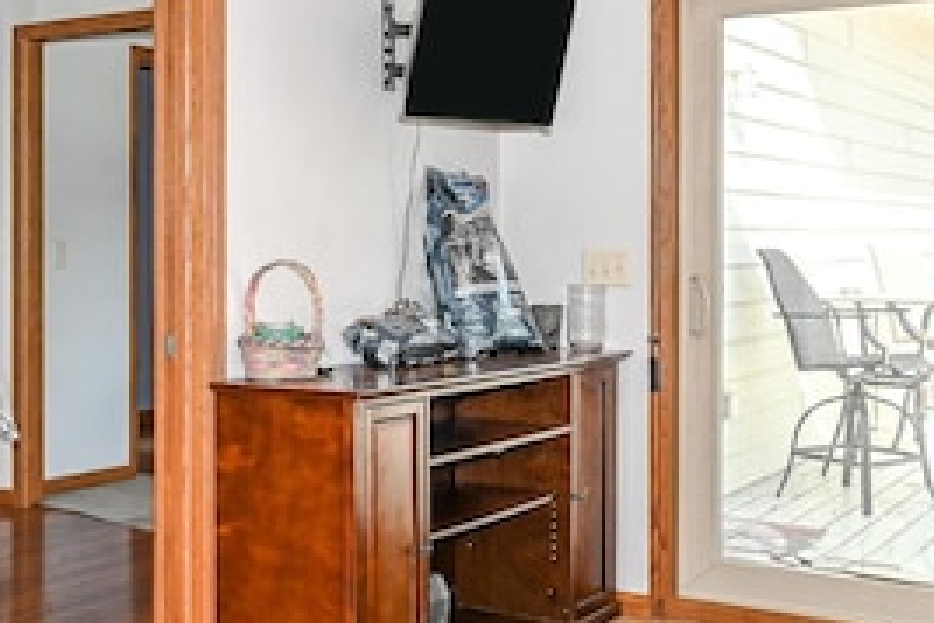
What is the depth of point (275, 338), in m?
3.486
